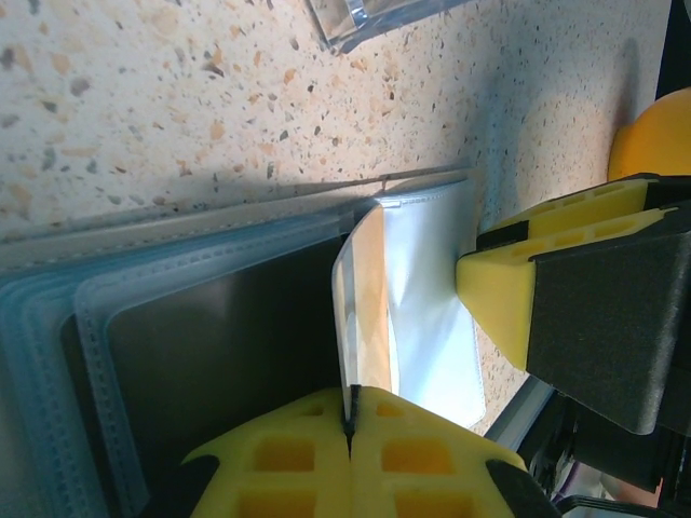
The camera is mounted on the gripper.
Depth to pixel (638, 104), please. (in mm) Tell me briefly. The distance from the camera to pixel (638, 104) is 375 mm.
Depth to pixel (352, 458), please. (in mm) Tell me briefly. The distance from the camera to pixel (352, 458) is 64 mm.
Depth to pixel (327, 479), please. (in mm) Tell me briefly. The distance from the camera to pixel (327, 479) is 57 mm.
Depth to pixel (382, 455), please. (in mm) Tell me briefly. The distance from the camera to pixel (382, 455) is 65 mm.
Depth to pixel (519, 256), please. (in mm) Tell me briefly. The distance from the camera to pixel (519, 256) is 125 mm.
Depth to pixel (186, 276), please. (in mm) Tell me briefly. The distance from the camera to pixel (186, 276) is 79 mm.
